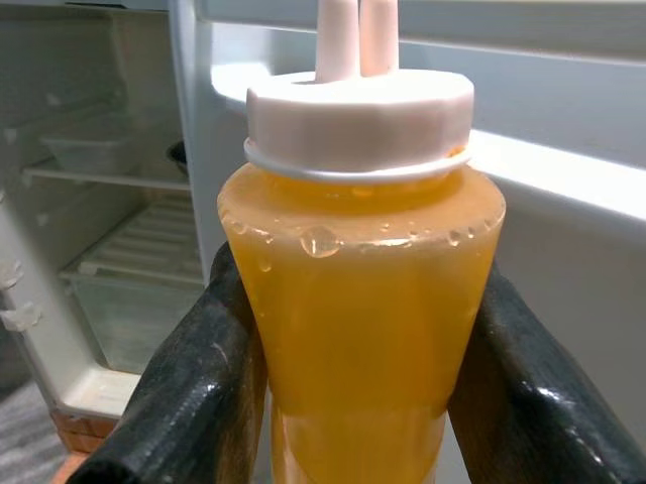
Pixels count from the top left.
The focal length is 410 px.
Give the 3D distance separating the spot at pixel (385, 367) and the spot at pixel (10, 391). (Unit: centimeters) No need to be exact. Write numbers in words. one hundred twenty-five centimetres
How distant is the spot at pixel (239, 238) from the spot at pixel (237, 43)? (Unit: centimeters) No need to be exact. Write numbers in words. nineteen centimetres
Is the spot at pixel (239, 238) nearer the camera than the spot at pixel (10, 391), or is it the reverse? the spot at pixel (239, 238)
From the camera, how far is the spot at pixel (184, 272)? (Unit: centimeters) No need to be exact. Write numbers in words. sixty-three centimetres
